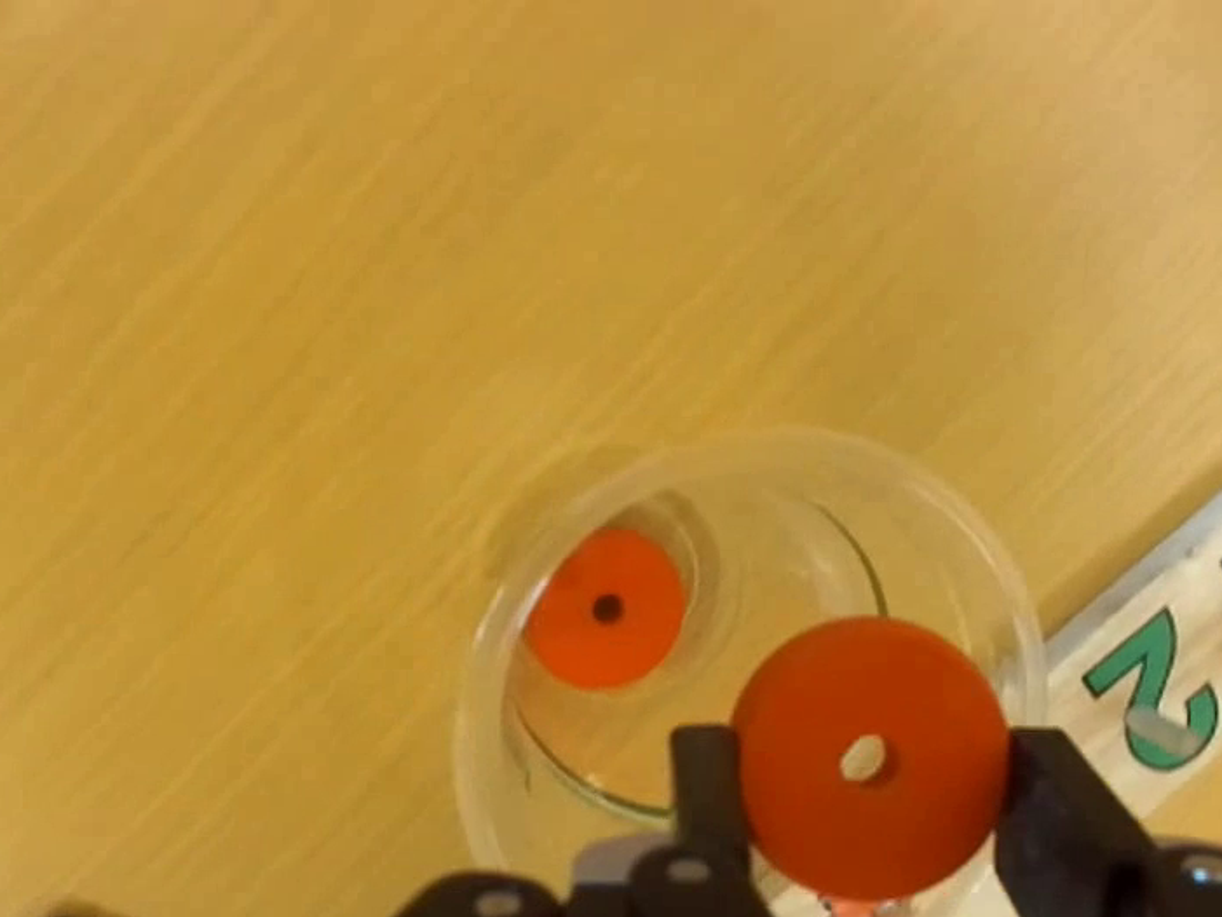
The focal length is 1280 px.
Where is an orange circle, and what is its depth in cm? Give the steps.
Pixel: (872, 834)
Endpoints: (857, 617), (890, 898)
Apparent size = √((890 - 857)² + (898 - 617)²) = 283 px
True size ≈ 3.7 cm
Distance = focal length · true size / apparent size = 1280 · 3.7 / 283 = 16.7 cm
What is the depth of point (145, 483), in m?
0.269
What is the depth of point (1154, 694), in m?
0.327
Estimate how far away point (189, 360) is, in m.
0.264
